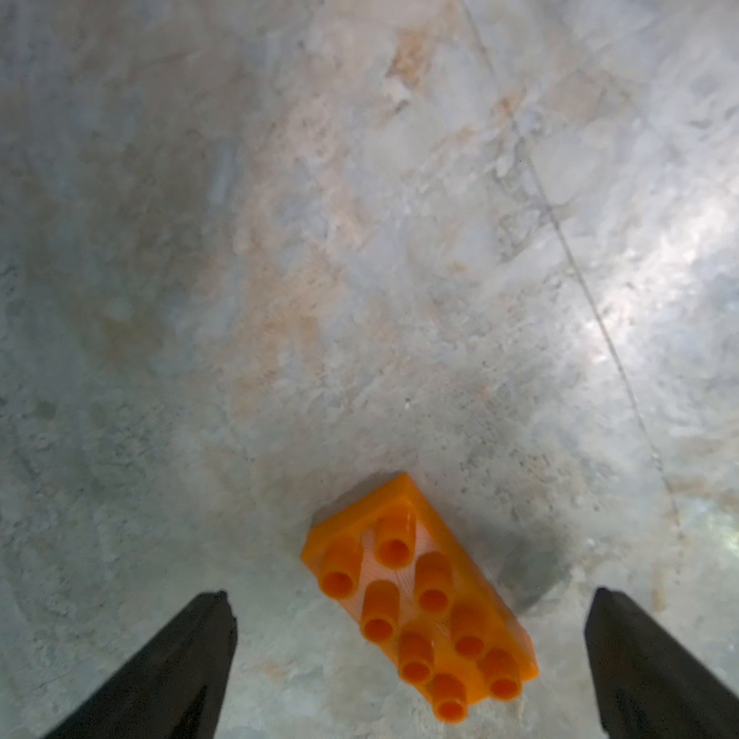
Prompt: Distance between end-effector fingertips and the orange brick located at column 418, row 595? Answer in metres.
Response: 0.004 m.

